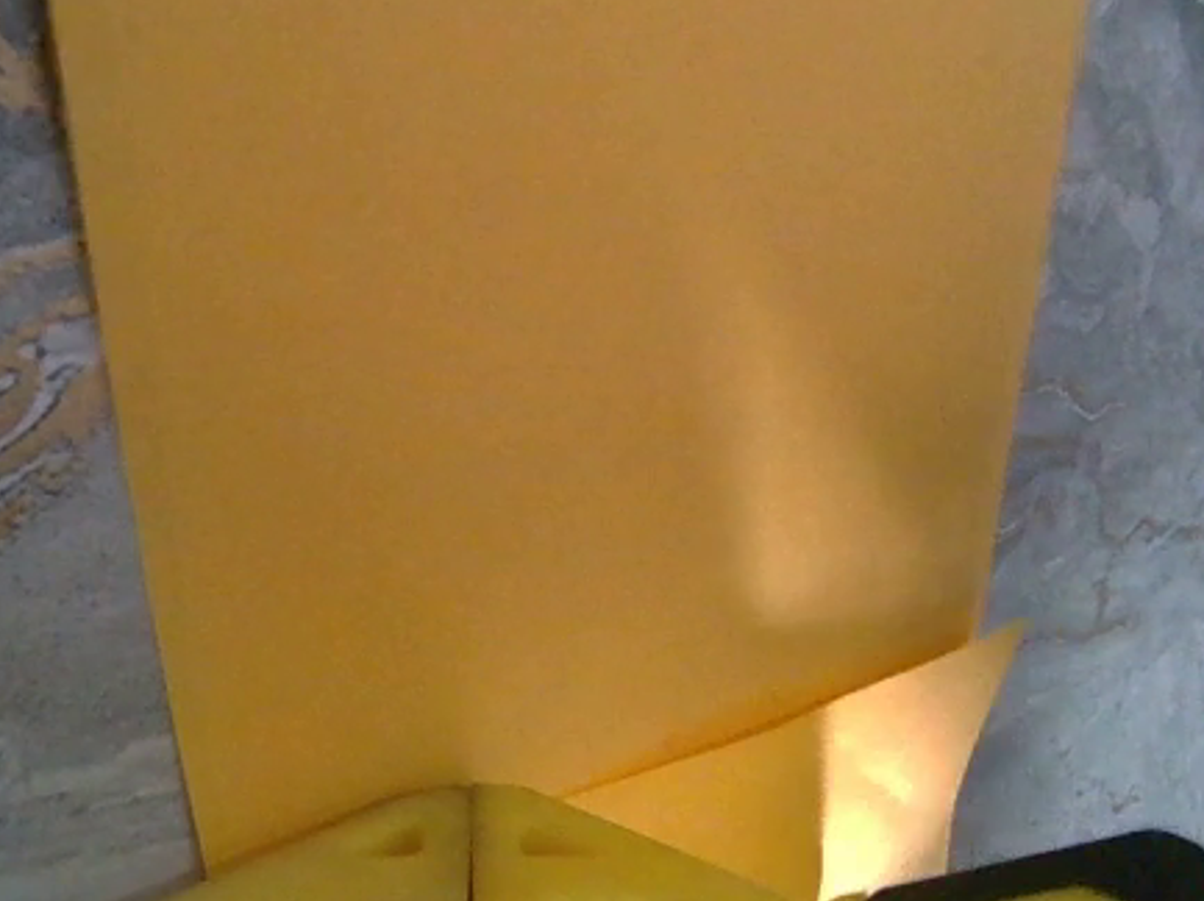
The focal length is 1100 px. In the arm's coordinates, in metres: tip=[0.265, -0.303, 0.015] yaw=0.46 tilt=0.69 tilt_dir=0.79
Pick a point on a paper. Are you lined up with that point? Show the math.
Paper: at (565, 140)
Where the gripper would land if lowered straight down: (449, 841)
Error right in the image ≈ 0.011 m
Error up in the image ≈ 0.059 m
Image right, in the arm's axes = (cos(yaw), sin(yaw)) = (cos(0.46), sin(0.46)) = (0.896, 0.444)
Image up, in the arm's axes = (-sin(yaw), cos(yaw)) = (-0.444, 0.896)
Move = error right × image right + error up × image up = 0.011 × (0.896, 0.444) + 0.059 × (-0.444, 0.896) = (-0.016, 0.058) m
Target = tip + move = (0.265, -0.303) + (-0.016, 0.058) = (0.249, -0.245) m
Length of the move = √((-0.016)² + 0.058²) = 0.060 m
Lined up (within 0.02 m)? 0.060 ≥ 0.02, so no
